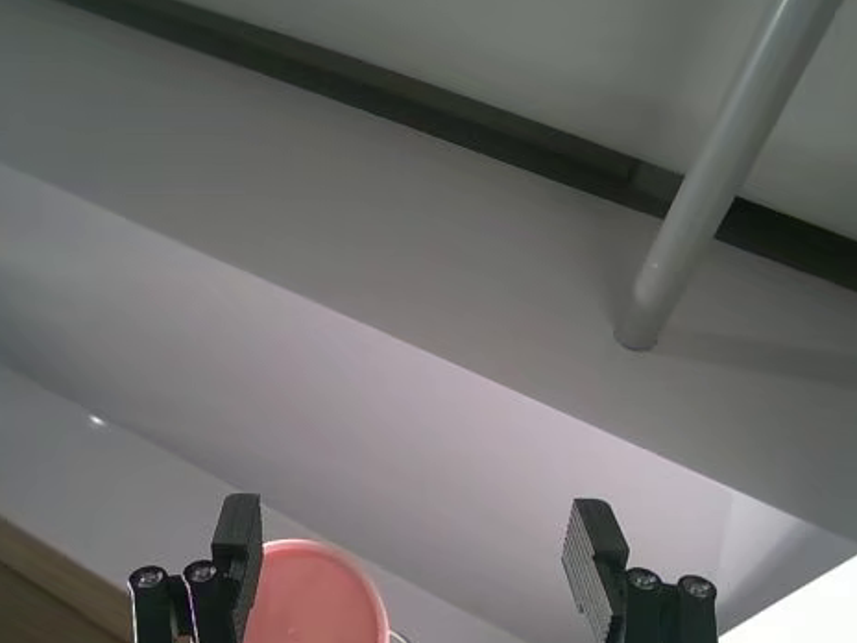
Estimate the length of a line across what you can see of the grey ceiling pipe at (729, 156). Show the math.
Real size ≈ 4.3 cm
Edge pixels: (704, 143), (750, 167)
Apparent size = √((750 − 704)² + (167 − 143)²) = 52 px
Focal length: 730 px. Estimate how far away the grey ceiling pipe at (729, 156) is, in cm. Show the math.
Distance = focal length × real size ÷ apparent size = 730 × 4.3 ÷ 52 = 60.4 cm
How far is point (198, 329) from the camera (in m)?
0.935
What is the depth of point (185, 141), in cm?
92.6
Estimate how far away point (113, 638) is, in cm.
115.8
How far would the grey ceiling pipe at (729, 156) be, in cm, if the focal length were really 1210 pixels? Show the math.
Distance = focal length × real size ÷ apparent size = 1210 × 4.3 ÷ 52 = 100.1 cm
